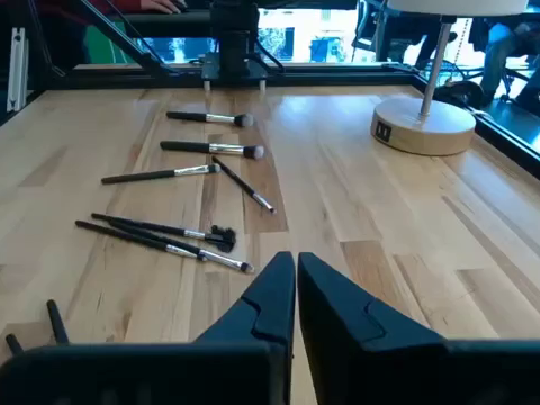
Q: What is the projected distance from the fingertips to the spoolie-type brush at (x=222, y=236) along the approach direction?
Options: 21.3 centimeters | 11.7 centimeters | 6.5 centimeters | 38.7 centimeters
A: 21.3 centimeters
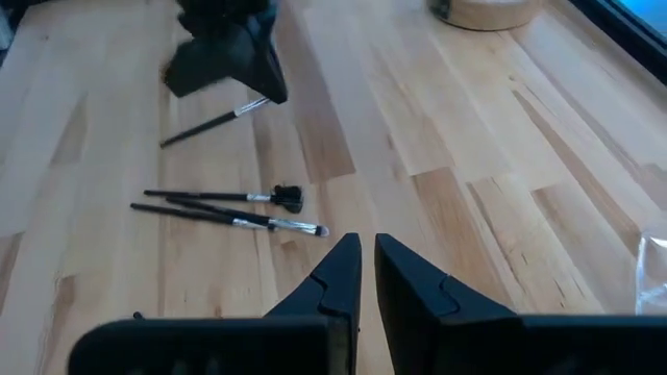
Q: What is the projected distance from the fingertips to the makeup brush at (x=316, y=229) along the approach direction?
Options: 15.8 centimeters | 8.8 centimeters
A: 15.8 centimeters
